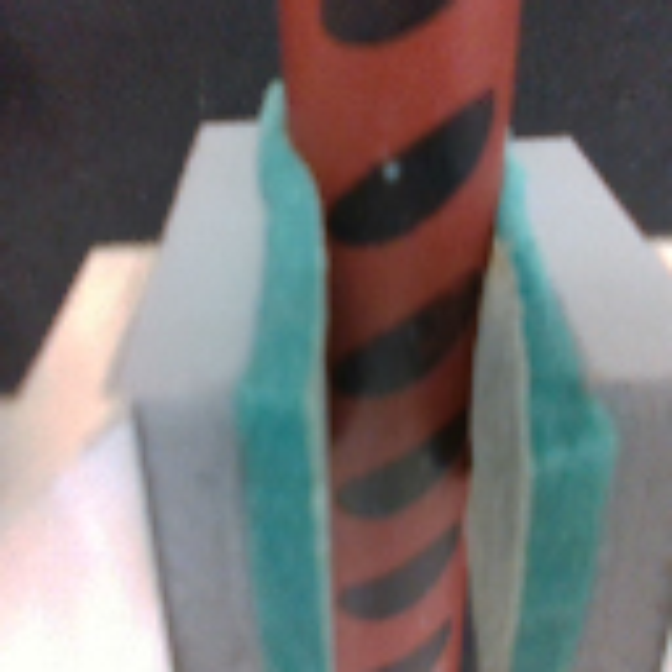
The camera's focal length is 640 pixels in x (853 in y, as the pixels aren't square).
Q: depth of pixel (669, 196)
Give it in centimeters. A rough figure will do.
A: Somewhere near 14 centimeters.
